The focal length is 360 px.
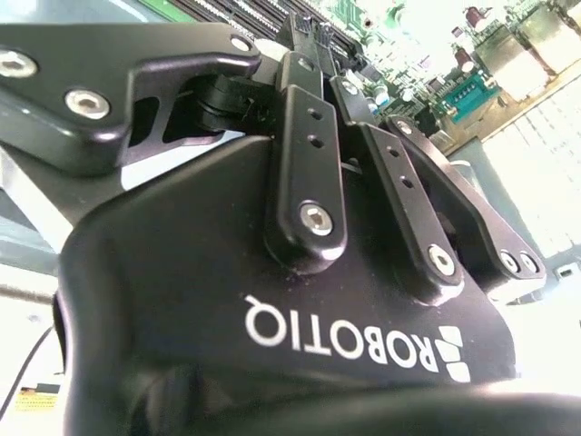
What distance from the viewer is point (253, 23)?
180 mm

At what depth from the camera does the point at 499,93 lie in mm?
200

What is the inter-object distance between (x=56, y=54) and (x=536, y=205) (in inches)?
7.56

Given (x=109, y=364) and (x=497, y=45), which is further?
(x=497, y=45)

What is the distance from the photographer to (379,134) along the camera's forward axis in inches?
4.98

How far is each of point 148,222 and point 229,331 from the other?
1.08 inches

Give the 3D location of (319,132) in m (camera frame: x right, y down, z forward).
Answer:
(0.009, -0.026, 0.110)

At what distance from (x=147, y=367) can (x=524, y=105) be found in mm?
212

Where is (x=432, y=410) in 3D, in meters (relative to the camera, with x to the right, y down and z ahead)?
(0.026, 0.036, 0.065)

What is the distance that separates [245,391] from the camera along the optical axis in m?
0.060

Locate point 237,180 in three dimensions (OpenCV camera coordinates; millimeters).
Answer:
(-13, -9, 92)

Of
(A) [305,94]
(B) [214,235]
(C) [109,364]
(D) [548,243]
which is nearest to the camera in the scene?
(C) [109,364]

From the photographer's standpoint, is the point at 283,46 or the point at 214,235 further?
the point at 283,46

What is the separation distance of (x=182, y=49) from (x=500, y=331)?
126 millimetres

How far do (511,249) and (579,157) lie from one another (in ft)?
0.251

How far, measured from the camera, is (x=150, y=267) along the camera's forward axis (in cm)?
6.7

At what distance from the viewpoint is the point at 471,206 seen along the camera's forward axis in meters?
0.126

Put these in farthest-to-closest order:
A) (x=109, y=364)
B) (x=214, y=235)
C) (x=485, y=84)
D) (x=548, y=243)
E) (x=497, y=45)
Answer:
1. (x=485, y=84)
2. (x=497, y=45)
3. (x=548, y=243)
4. (x=214, y=235)
5. (x=109, y=364)

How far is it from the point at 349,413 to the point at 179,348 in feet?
0.102

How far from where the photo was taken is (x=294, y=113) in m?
0.110

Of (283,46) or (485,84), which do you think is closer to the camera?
(283,46)

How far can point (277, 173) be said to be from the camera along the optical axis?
9.2 cm

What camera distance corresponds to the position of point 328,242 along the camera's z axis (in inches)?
3.15
